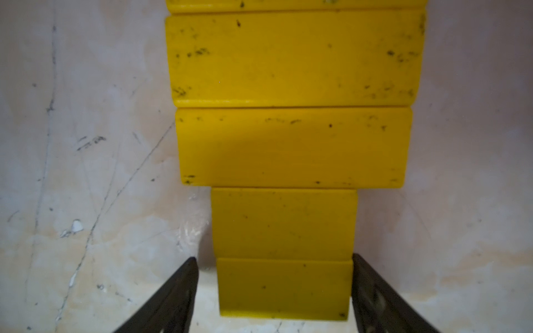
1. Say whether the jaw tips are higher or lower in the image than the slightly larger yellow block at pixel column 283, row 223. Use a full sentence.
In the image, the jaw tips appear lower than the slightly larger yellow block at pixel column 283, row 223.
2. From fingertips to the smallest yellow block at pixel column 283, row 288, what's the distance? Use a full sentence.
The smallest yellow block at pixel column 283, row 288 is located 14 millimeters from the end effector's fingertips.
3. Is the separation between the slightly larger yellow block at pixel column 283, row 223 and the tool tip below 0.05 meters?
Yep.
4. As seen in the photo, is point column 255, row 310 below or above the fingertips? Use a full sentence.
In the photo, point column 255, row 310 is below the fingertips.
